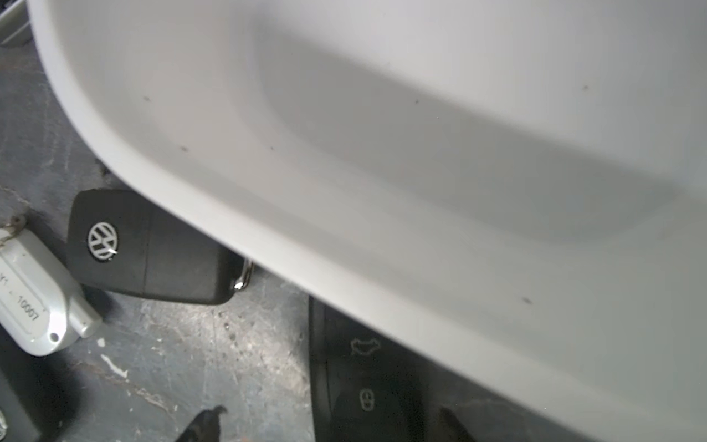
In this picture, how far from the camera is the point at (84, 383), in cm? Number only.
14
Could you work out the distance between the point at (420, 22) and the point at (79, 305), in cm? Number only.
15
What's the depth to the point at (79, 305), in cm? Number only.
13
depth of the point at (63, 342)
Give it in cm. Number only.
13
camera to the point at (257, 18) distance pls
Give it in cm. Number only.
12
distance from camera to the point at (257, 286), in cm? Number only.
13
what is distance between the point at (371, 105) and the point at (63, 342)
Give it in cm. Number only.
14
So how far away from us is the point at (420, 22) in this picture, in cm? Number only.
11
